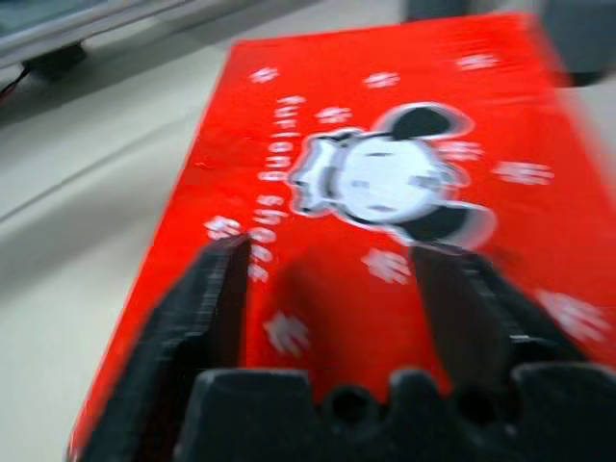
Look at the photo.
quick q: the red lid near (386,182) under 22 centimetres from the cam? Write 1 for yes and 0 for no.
1

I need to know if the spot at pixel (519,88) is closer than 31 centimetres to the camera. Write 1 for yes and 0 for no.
1

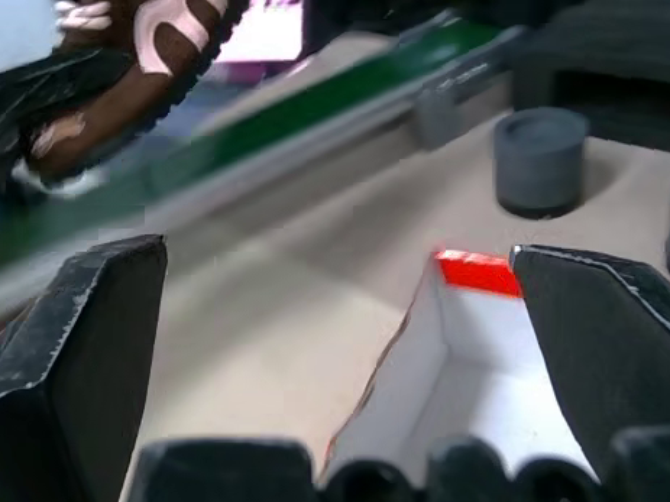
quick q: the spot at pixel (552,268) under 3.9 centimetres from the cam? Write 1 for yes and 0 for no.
0

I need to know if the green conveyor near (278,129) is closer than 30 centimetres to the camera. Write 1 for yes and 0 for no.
0

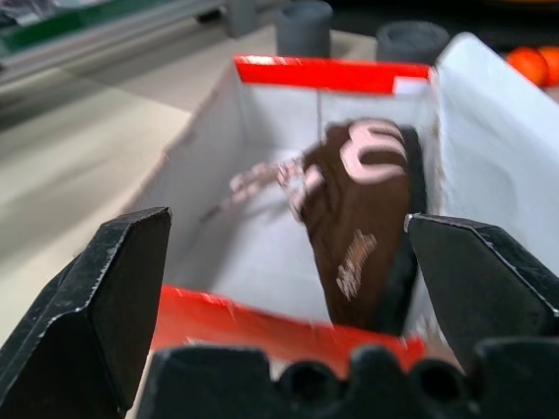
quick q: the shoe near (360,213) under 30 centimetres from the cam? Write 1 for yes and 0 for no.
1

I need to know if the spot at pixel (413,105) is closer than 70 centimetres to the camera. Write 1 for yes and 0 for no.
1

